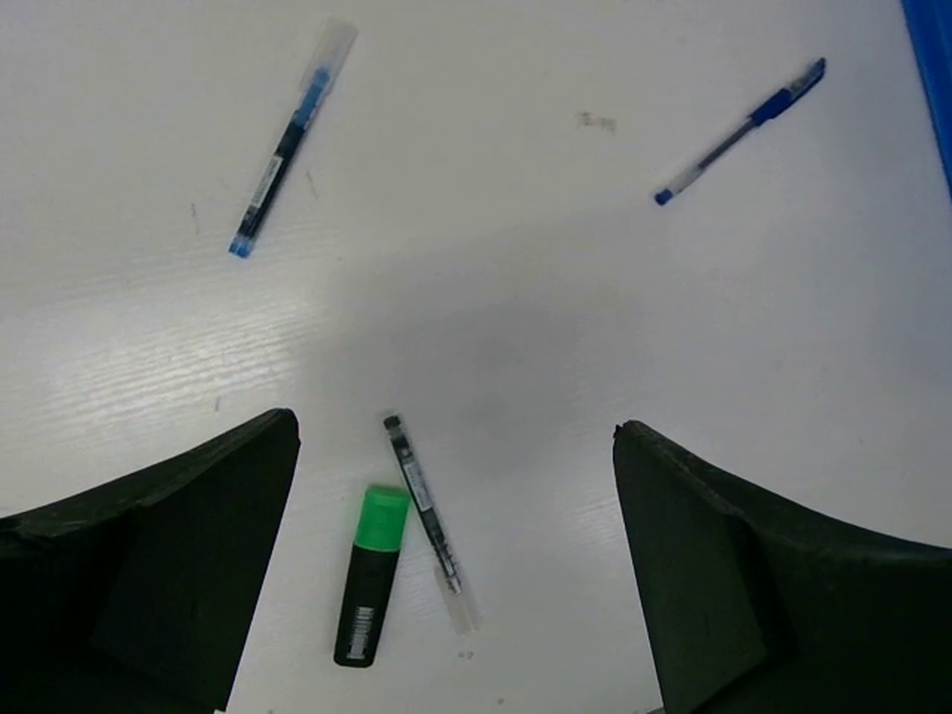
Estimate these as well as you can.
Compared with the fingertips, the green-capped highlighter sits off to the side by 55 millimetres left.
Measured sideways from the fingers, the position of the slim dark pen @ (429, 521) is 22 millimetres left.
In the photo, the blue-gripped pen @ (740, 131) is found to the right of the gripper.
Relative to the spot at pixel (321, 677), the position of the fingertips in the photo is higher.
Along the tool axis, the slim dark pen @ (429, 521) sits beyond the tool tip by 64 millimetres.
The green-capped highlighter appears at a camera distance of 331 millimetres.
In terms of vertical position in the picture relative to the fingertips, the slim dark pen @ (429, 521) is further down.
